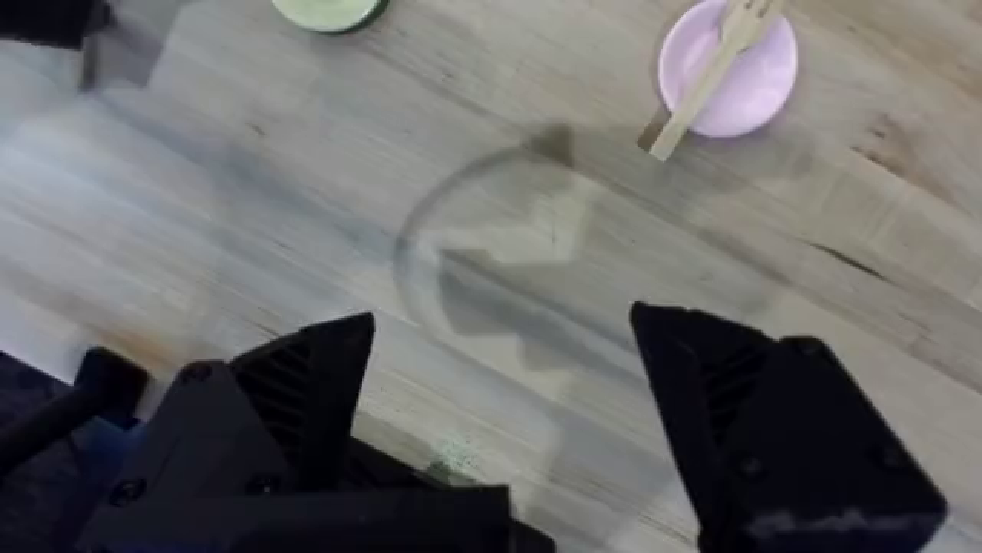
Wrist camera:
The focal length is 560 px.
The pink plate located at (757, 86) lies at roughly 0.331m from the camera.
